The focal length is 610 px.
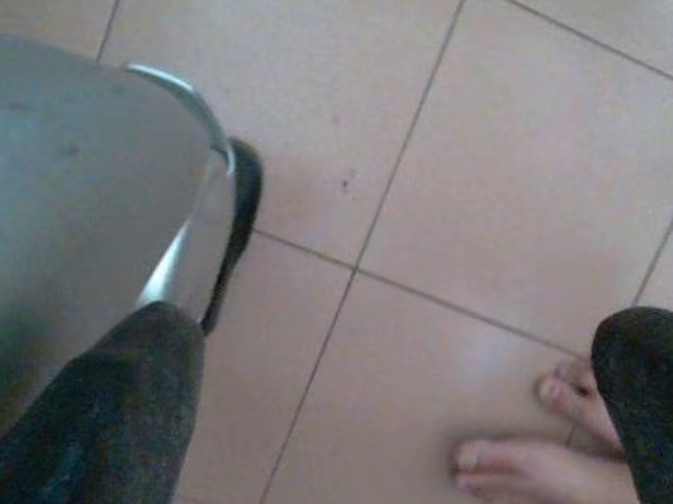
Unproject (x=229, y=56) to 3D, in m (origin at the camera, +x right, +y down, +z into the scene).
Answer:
(-0.099, -0.181, 0.579)

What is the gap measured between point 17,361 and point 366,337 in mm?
551

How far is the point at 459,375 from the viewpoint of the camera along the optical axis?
646mm

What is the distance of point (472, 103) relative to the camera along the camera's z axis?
1.978 feet

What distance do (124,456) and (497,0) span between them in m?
0.613

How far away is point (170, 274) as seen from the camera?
16.5 centimetres

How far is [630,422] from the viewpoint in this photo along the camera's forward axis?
8.9 centimetres

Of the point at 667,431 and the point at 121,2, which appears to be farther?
the point at 121,2

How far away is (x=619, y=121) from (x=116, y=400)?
647 mm

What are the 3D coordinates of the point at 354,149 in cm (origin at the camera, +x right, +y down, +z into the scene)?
(1.8, -9.9, 60.1)

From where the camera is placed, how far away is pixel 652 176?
2.069 feet

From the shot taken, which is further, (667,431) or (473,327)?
(473,327)

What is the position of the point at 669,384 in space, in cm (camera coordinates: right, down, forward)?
(4.3, 1.7, 7.7)

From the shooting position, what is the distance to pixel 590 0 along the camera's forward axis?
59.9 cm

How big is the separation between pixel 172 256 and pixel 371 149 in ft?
1.483

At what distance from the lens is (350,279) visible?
622 millimetres

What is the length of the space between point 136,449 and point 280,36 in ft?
1.828

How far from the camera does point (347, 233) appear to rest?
614 mm

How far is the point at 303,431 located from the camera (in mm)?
642

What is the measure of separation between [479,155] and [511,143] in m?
0.034
